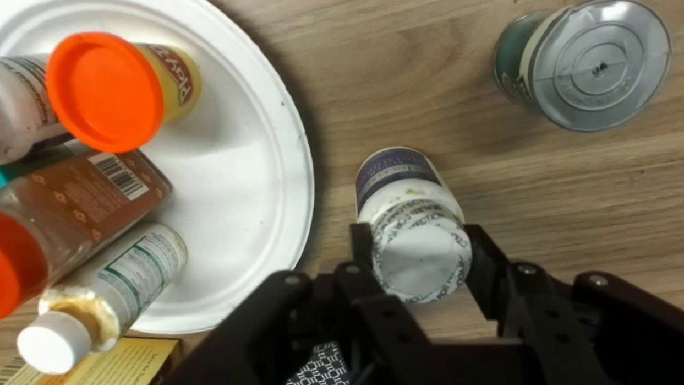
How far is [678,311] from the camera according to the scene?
0.345 feet

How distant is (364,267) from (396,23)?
5.28 inches

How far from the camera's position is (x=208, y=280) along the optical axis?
0.268 meters

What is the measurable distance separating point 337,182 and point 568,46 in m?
0.135

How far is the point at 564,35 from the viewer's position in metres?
0.139

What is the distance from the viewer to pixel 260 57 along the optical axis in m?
0.196

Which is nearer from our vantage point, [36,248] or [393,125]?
[36,248]

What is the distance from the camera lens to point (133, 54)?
0.554 ft

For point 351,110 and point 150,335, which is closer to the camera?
point 351,110

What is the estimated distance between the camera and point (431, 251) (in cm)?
14.8

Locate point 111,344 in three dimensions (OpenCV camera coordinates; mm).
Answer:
(-115, 76, 202)

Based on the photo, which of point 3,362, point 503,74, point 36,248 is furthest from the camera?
point 3,362

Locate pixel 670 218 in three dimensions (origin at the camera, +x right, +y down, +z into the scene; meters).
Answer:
(0.180, 0.015, 0.221)

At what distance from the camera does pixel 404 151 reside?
0.212 meters

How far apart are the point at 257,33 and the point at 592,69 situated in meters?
0.156

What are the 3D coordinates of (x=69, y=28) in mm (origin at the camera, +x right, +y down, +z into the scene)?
(-145, -87, 216)

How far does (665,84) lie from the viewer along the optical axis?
0.197 m

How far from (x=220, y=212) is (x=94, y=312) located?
0.283ft

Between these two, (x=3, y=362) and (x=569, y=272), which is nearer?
(x=569, y=272)

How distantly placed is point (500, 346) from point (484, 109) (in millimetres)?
147

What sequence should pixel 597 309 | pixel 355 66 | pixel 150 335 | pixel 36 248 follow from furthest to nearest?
pixel 150 335 > pixel 355 66 > pixel 36 248 > pixel 597 309

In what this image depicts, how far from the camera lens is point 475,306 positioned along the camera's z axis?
0.845 feet

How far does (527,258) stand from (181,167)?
0.215m
